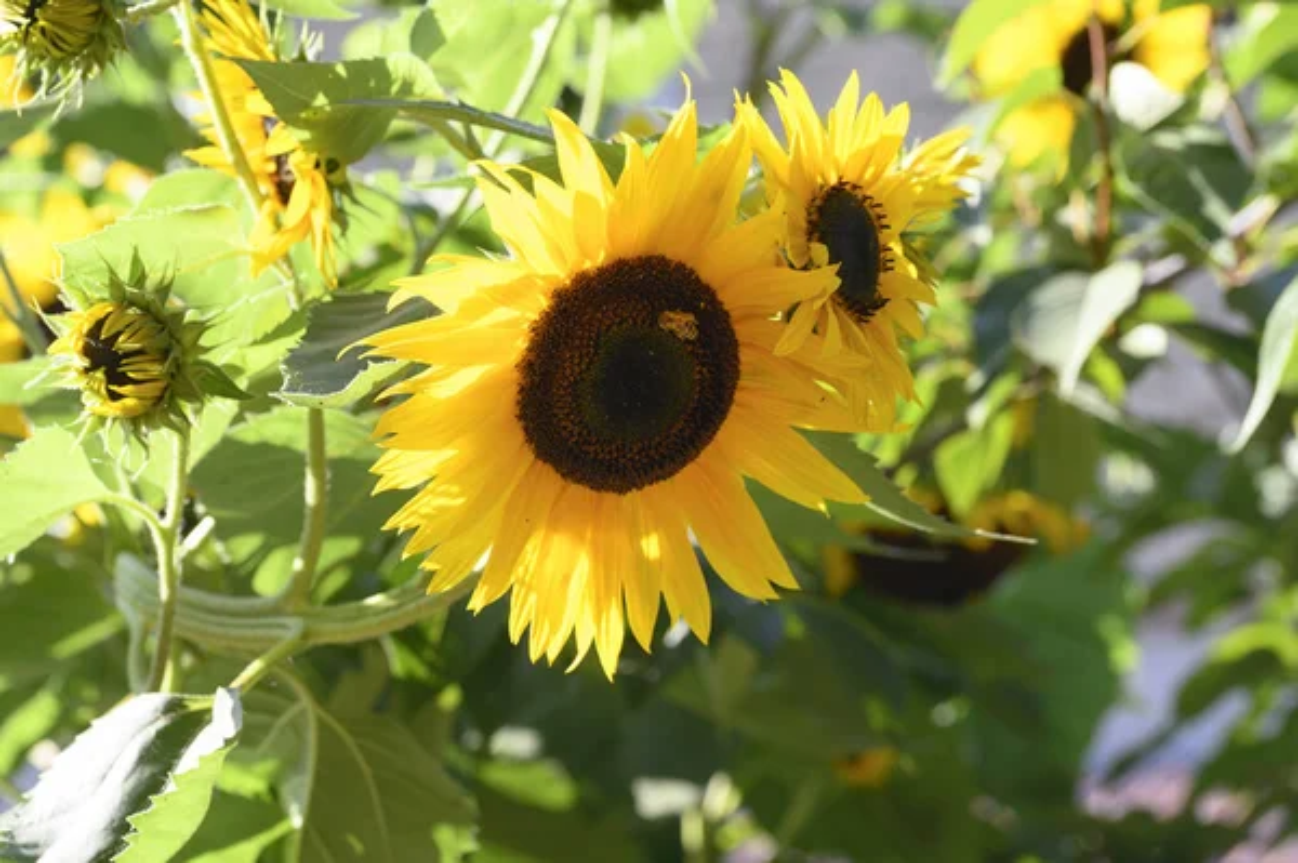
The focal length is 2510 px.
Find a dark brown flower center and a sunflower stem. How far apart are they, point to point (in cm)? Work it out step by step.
Dark brown flower center: at (628, 375), depth ≈ 84.8 cm
Sunflower stem: at (169, 567), depth ≈ 85.8 cm
Difference in the image plane ≈ 17.0 cm
Depth difference = 85.8 - 84.8 = 1.0 cm
Distance = sqrt(difference in the image plane^2 + depth difference^2) = sqrt(17.0^2 + 1.0^2) = 17.0 cm
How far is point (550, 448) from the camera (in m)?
0.85
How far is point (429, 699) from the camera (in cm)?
101.9
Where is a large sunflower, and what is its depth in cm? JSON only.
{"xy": [608, 396], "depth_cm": 85.1}
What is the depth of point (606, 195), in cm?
77.9
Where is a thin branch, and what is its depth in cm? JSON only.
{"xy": [1102, 141], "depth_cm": 118.4}
